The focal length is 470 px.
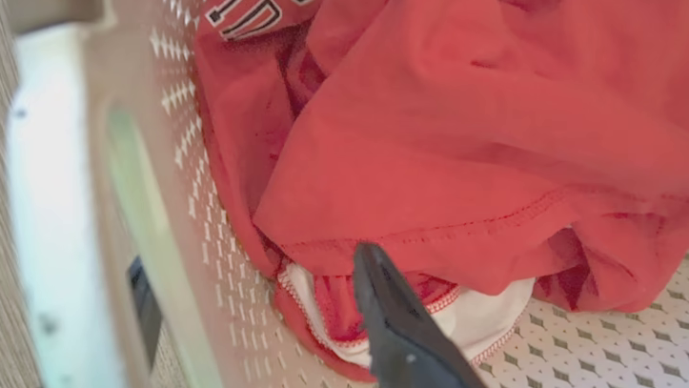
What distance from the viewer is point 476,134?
0.14 m

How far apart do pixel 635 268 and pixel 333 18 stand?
0.15 metres

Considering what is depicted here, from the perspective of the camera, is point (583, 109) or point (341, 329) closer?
point (583, 109)

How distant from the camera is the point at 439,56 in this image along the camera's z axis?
0.12m

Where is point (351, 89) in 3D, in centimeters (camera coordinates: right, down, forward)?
(0.1, -3.0, 13.3)

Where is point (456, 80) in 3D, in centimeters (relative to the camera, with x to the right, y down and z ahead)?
(2.8, -2.9, 12.3)

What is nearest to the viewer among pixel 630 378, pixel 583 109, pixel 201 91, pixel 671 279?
pixel 583 109

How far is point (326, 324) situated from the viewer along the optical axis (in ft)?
0.60

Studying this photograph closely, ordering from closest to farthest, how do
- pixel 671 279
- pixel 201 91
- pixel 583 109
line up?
pixel 583 109 < pixel 201 91 < pixel 671 279

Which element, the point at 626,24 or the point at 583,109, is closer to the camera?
the point at 583,109

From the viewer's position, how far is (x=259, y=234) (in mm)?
179

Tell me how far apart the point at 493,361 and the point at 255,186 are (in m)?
0.12

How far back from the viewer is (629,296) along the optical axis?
19.6 cm

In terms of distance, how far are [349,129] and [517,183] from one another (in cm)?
5.9

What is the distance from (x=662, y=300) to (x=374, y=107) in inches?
6.32

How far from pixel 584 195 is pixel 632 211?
0.082 ft

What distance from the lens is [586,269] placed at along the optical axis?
0.21 meters

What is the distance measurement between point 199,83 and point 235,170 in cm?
3.4

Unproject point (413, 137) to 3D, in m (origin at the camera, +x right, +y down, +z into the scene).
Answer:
(0.019, -0.017, 0.141)

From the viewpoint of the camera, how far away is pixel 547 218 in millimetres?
164

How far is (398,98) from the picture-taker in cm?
12.9

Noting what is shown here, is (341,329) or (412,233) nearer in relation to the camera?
(412,233)

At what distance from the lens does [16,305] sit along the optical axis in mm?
199
